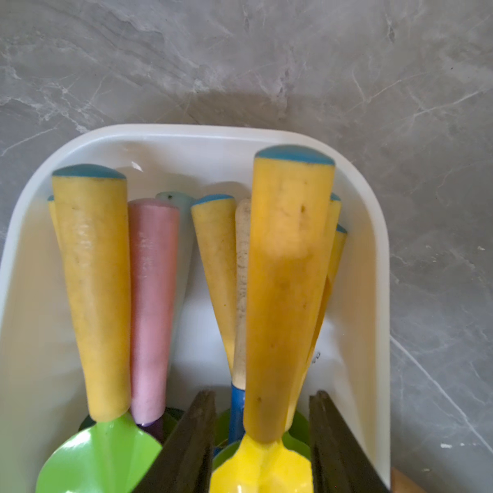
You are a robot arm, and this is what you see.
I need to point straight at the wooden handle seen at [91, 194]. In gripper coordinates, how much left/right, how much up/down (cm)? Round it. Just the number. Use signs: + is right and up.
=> -6, 6
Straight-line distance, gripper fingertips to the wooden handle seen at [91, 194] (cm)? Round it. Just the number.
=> 9
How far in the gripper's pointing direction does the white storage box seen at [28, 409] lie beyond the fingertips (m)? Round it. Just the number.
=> 0.02
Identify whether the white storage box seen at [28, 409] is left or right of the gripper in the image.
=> left
